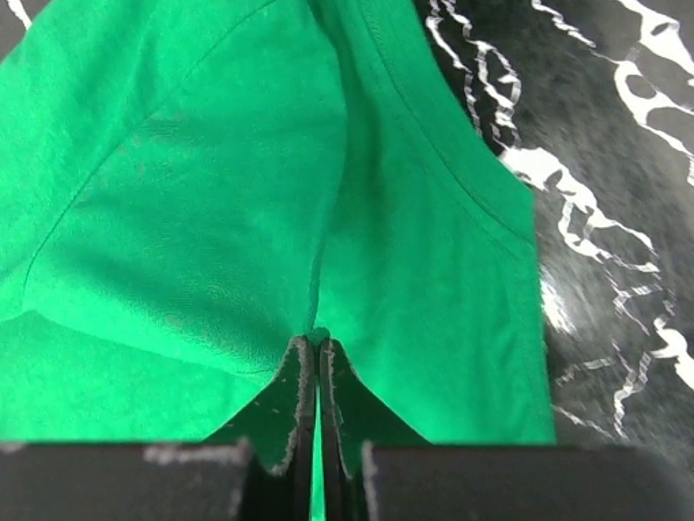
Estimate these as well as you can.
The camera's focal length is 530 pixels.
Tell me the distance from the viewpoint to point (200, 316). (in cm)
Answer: 22.2
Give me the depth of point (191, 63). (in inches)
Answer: 9.0
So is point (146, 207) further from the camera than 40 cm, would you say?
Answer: no
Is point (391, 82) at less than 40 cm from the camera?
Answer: yes
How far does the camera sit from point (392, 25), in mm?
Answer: 214
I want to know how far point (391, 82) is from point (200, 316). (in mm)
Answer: 125
